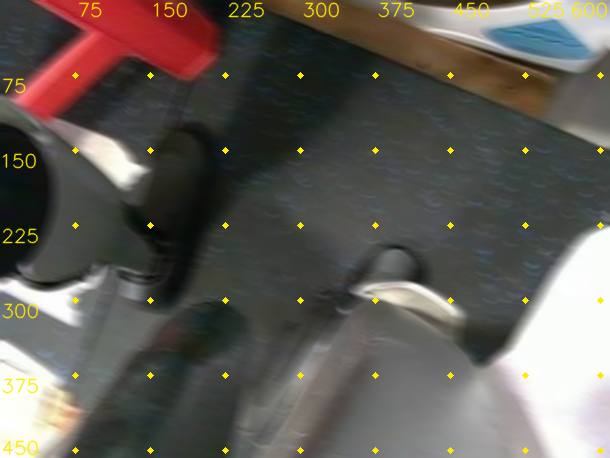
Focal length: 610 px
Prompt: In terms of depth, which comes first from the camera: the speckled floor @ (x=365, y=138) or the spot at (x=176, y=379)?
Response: The spot at (x=176, y=379), it seems.

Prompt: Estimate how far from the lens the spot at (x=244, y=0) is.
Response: Roughly 63.0 cm.

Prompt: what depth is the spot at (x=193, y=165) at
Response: That's 62.2 cm.

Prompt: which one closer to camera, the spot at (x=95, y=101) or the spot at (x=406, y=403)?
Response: the spot at (x=406, y=403)

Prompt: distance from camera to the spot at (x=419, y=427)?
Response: It's roughly 13.2 cm from the lens.

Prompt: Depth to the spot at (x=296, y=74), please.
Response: It's 61.6 cm away.

